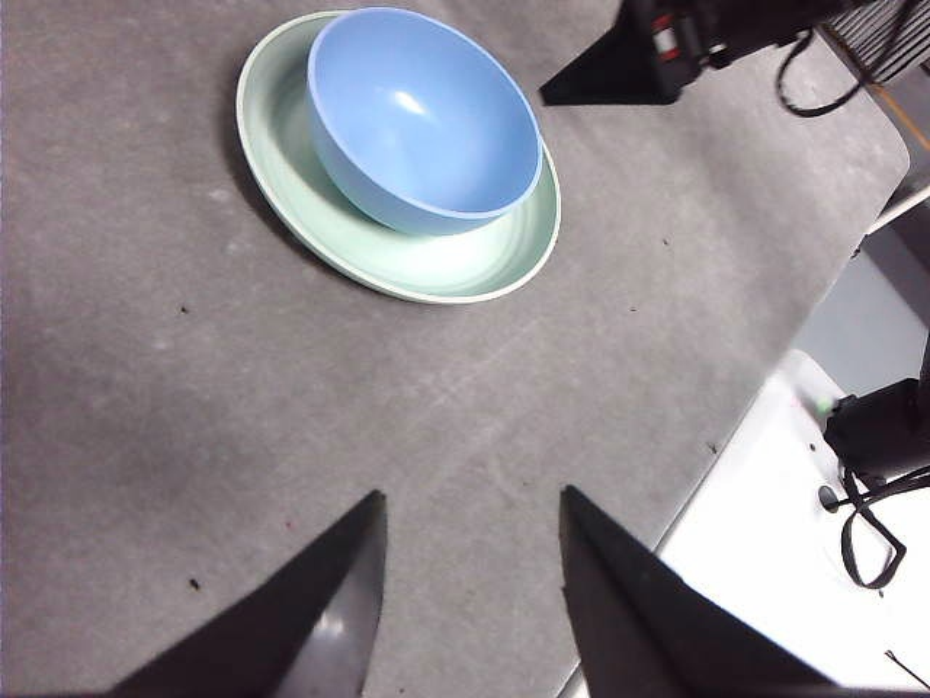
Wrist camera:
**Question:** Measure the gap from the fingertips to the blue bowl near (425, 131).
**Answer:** Around 34.8 cm to the blue bowl.

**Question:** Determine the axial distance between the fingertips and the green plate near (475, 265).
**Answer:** About 29.3 cm, forward only.

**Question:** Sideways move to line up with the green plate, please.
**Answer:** 0.1 cm to the left.

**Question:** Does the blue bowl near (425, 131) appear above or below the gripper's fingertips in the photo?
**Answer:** In the photo, the blue bowl near (425, 131) is above the gripper's fingertips.

